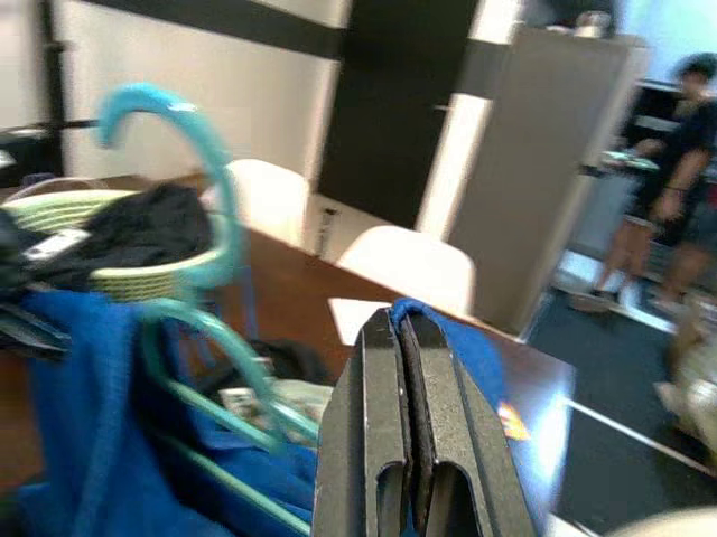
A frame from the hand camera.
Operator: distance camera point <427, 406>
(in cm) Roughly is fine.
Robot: 8
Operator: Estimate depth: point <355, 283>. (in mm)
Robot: 830
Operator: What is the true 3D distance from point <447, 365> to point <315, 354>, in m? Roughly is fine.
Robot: 0.53
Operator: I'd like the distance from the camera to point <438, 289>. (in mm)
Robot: 908
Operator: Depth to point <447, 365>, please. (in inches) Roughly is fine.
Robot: 3
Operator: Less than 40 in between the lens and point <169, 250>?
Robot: yes
